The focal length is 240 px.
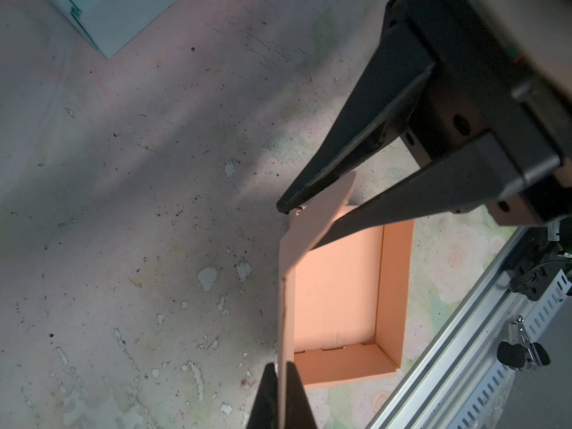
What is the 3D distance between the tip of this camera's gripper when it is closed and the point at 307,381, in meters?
0.15

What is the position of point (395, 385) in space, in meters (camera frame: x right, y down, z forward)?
(0.133, 0.195, 0.283)

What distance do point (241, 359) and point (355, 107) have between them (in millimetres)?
235

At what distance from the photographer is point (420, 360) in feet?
0.96

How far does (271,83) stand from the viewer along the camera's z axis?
0.830 feet

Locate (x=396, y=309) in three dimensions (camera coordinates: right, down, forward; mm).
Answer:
(109, 89, 235)

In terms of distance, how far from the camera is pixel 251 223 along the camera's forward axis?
0.795ft

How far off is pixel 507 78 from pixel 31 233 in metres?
0.31

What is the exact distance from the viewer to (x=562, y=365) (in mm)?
353

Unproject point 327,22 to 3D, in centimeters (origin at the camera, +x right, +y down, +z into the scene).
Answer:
(4.3, -18.8, 27.1)

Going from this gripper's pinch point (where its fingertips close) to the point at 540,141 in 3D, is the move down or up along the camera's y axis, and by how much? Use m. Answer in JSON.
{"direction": "up", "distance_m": 0.078}

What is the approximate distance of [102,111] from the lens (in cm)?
21.2

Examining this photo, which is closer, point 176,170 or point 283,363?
point 283,363

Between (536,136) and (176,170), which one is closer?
(536,136)

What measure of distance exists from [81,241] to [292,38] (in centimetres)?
27.1

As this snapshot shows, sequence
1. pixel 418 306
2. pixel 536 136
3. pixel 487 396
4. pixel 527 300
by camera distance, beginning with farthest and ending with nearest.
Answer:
pixel 527 300 → pixel 487 396 → pixel 418 306 → pixel 536 136

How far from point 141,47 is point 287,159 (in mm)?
160

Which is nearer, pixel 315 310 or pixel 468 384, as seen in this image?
pixel 315 310

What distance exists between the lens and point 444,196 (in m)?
0.09

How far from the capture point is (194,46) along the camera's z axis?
0.23 m

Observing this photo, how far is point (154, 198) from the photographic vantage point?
0.22 m

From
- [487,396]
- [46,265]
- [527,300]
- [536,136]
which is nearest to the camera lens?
[536,136]

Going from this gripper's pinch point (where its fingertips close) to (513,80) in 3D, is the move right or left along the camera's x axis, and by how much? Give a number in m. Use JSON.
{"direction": "right", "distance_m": 0.072}

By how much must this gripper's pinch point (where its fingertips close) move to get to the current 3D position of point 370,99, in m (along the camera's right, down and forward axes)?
(0.035, -0.098, 0.005)

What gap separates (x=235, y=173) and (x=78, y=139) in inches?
5.31

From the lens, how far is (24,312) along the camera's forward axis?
0.624 feet

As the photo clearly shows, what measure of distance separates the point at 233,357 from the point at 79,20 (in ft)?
0.94
